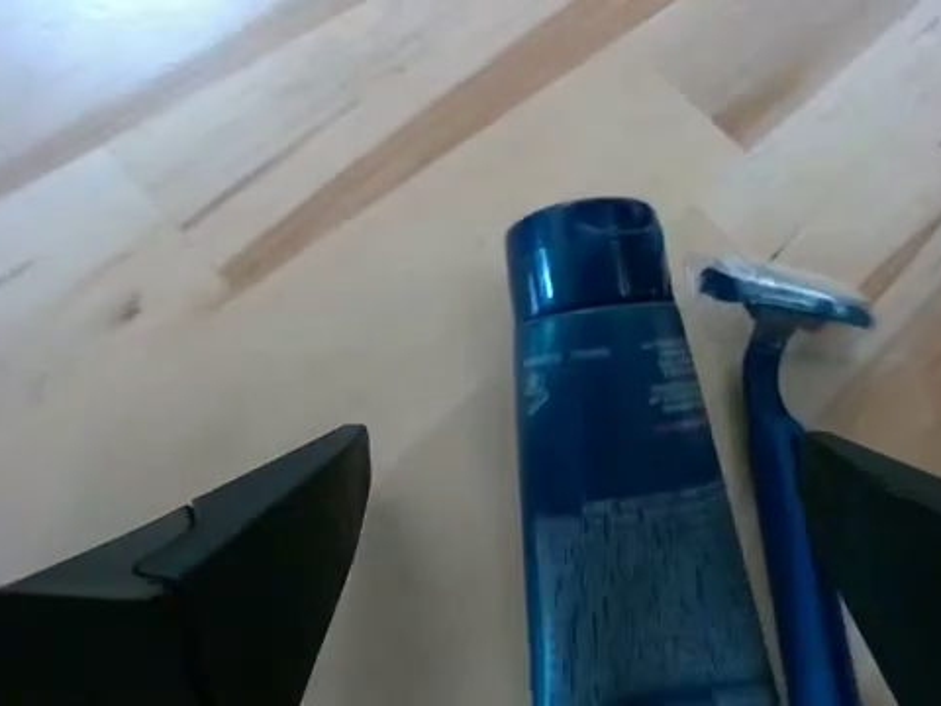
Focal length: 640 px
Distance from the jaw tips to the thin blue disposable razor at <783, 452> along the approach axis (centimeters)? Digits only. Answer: 0.9
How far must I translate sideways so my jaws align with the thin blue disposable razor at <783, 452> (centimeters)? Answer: 3.8 to the right
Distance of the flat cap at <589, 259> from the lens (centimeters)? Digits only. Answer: 10.0
